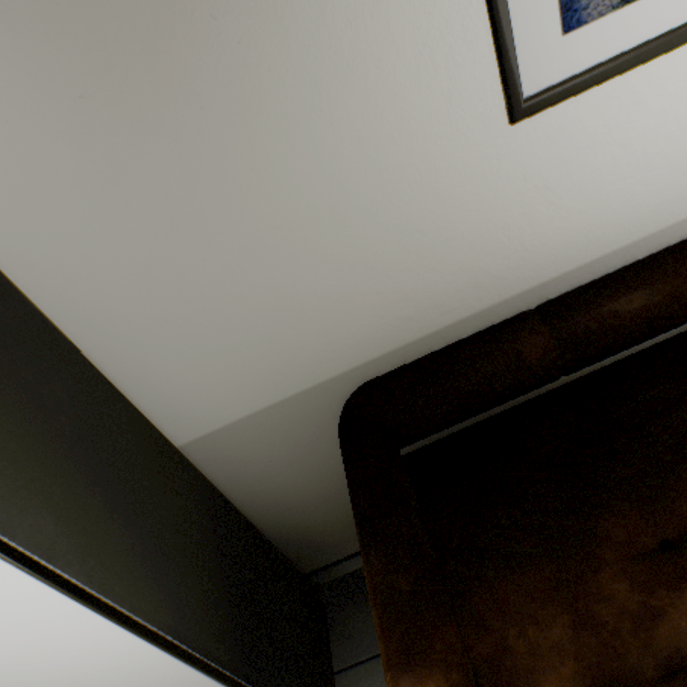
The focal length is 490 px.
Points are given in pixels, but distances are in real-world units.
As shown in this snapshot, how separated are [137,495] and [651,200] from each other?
5.37ft

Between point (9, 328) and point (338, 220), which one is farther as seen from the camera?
point (338, 220)

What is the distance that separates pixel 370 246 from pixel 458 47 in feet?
1.63

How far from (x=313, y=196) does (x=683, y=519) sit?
130cm

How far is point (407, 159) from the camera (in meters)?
1.25

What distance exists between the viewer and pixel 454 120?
1219 millimetres

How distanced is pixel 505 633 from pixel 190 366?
3.74ft

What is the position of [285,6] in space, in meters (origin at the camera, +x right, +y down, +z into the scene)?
(-0.11, -0.68, 1.07)

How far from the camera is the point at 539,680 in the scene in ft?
3.44

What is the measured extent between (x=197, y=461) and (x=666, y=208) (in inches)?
66.8

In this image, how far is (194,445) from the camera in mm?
1634

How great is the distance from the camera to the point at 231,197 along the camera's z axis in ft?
4.11

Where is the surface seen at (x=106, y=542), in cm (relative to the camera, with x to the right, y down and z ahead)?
(-50, 43, 106)

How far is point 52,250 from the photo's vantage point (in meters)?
1.27

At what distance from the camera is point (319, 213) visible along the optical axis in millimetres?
1295

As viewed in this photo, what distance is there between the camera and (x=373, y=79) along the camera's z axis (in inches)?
45.5

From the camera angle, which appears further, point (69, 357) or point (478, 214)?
point (478, 214)

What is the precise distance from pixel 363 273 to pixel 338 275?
0.07m

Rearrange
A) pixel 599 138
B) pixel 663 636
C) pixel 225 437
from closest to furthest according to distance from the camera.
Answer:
pixel 663 636, pixel 599 138, pixel 225 437

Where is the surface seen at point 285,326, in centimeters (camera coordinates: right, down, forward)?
(-16, -4, 145)

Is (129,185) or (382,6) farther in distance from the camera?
(129,185)

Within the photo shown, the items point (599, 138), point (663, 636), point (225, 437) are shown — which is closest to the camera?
point (663, 636)

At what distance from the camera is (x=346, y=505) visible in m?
1.90
